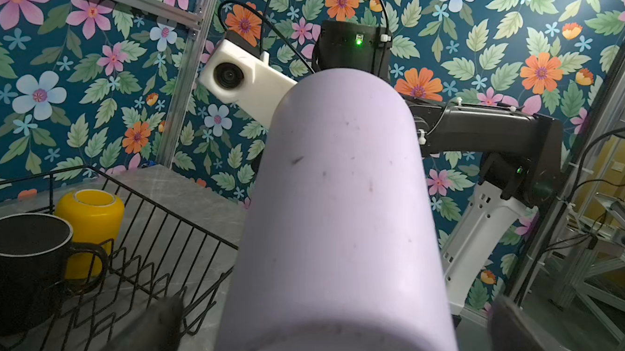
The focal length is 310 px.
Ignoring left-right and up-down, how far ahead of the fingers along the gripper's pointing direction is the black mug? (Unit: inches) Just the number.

6.9

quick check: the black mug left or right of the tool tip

left

